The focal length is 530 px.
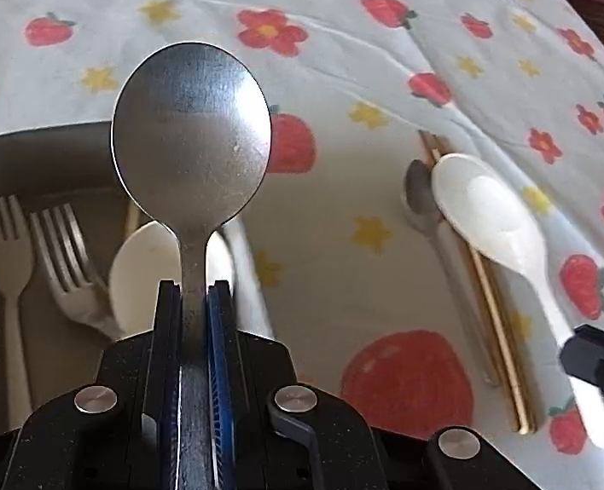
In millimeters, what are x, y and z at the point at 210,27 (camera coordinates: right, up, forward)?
(-64, 157, 354)

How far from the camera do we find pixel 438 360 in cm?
28.0

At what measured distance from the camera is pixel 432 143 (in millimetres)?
357

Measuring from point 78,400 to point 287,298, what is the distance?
7.68 inches

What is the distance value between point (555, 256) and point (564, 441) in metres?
0.128

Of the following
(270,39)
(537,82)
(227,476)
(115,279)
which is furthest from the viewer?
(537,82)

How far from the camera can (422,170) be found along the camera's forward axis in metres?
0.316

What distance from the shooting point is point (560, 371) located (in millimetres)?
298

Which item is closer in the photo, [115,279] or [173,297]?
[173,297]

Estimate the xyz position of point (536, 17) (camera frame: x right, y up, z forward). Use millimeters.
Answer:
(278, 240, 513)

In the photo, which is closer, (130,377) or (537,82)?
(130,377)

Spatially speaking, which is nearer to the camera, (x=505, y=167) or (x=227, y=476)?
(x=227, y=476)

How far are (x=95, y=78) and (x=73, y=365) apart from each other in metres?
0.185

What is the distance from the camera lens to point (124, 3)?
0.343m

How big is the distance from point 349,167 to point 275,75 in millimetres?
85

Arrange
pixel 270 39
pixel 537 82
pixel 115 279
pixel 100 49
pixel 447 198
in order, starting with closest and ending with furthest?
pixel 447 198 → pixel 115 279 → pixel 100 49 → pixel 270 39 → pixel 537 82

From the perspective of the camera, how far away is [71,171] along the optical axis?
0.238 metres

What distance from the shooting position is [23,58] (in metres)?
0.294

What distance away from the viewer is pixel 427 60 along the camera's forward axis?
0.405 m

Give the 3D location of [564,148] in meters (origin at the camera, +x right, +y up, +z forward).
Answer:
(0.228, 0.072, 0.405)

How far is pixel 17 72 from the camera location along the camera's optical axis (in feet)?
0.944

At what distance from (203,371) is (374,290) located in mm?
195

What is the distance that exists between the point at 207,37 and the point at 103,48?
76mm
